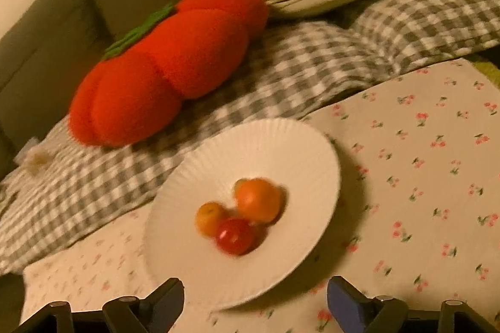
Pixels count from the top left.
Which is closer: the cherry-print cloth, the white plate?
1: the white plate 2: the cherry-print cloth
2
For a 3 cm opening, is the orange fruit at (259, 197) narrow enough?
1: No 2: Yes
1
